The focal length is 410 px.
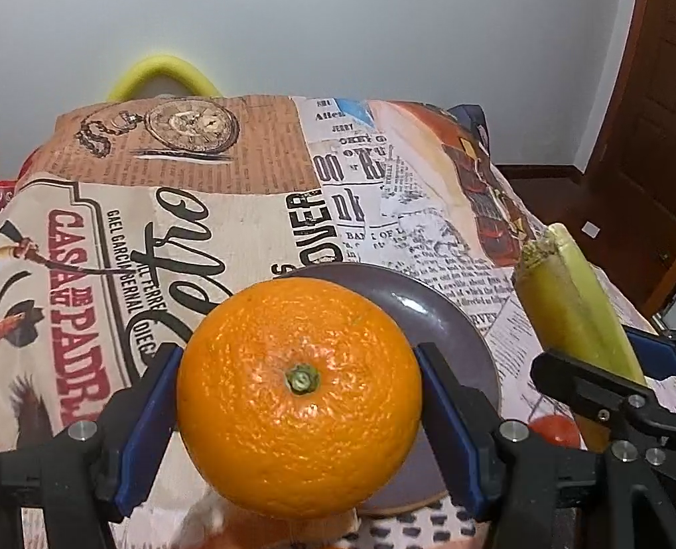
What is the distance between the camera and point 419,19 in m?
1.22

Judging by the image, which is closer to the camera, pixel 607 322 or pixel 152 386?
pixel 152 386

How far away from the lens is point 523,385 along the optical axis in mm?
300

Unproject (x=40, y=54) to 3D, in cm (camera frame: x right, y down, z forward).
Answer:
(-88.7, -65.5, 85.3)

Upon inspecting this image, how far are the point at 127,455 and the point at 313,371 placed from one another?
0.04m

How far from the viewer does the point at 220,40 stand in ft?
3.49

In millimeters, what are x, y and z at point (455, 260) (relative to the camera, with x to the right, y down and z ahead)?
(116, -13, 391)

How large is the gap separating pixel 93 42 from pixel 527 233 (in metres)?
1.23

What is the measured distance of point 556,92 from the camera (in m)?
1.63

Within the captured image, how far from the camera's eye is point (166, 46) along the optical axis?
1.01m

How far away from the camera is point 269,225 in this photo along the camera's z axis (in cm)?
40.9

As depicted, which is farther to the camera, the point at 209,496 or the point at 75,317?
the point at 75,317

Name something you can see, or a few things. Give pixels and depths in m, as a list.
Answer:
- empty purple plate [459, 341]: 0.303 m
- red tomato [555, 430]: 0.233 m

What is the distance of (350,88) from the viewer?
132.8 centimetres

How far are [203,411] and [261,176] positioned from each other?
41.3 centimetres

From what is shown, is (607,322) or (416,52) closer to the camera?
(607,322)

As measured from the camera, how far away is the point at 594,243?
1.60 m

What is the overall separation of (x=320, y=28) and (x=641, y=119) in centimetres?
161.2
